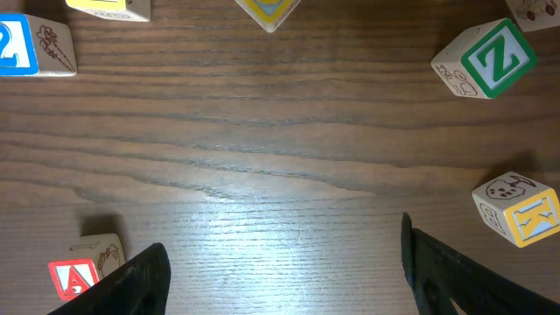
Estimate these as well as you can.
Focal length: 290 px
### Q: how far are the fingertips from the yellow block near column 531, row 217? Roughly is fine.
0.17 metres.

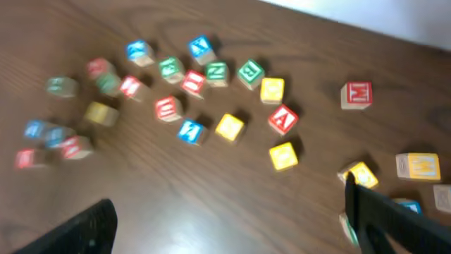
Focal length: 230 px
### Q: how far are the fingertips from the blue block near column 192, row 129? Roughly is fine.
0.26 metres.

